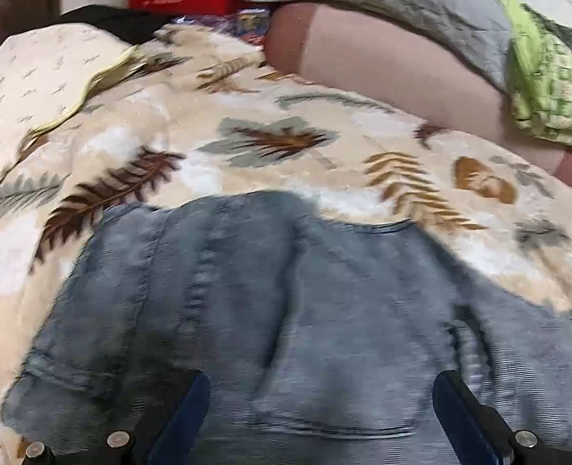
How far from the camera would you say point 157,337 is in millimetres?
144

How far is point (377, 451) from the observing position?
132 millimetres

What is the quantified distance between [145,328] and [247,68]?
53.6 cm

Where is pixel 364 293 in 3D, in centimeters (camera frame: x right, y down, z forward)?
(4.9, 3.7, 19.1)

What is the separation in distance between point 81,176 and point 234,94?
0.933 ft

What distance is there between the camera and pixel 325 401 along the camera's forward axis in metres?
0.142

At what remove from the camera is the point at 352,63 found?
555 mm

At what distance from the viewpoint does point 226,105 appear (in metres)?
0.412

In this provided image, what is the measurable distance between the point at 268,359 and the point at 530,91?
2.168 ft

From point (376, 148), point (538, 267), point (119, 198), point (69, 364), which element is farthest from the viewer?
point (376, 148)

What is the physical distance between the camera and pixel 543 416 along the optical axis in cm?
15.3

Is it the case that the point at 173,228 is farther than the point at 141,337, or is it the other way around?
the point at 173,228

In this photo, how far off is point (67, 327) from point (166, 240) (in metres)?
0.077

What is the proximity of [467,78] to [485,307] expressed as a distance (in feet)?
1.683

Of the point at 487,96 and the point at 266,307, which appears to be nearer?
the point at 266,307

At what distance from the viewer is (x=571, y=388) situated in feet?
0.562

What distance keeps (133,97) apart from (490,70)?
2.015ft

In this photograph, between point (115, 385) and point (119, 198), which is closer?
point (115, 385)

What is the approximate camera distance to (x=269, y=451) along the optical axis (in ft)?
0.381

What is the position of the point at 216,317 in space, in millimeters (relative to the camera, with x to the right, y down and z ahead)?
(-35, 41, 153)

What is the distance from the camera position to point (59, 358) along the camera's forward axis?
12.4 centimetres

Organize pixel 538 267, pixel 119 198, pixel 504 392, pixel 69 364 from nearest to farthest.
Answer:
1. pixel 69 364
2. pixel 504 392
3. pixel 119 198
4. pixel 538 267

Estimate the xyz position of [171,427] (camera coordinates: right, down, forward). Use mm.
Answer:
(-33, 51, 70)
